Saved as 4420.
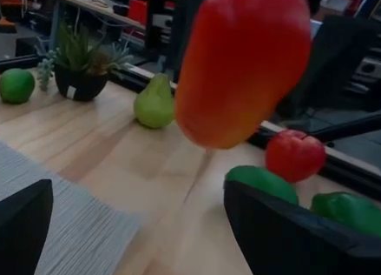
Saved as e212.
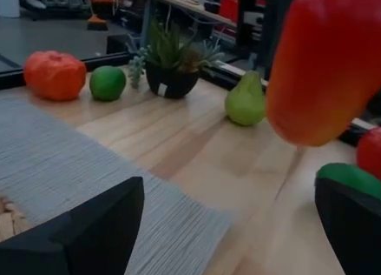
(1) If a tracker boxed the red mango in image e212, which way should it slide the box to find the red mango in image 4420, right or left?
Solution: Left
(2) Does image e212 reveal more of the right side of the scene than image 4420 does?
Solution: No
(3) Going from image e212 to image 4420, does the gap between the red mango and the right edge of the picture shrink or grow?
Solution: Grow
